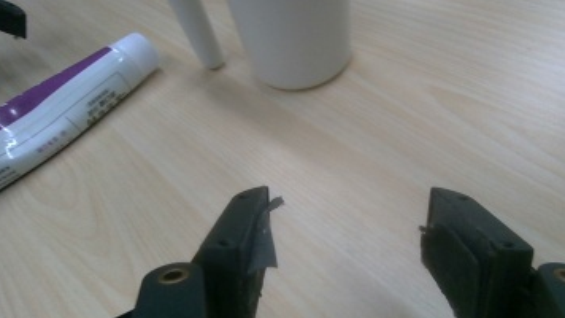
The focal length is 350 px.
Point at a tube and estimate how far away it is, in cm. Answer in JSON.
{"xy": [53, 110], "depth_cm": 21.9}
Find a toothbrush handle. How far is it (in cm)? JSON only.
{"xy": [199, 35], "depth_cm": 22.8}
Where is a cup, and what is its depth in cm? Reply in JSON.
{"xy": [294, 38], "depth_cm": 19.2}
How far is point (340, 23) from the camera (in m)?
0.199
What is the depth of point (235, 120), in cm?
21.9
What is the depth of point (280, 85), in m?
0.220
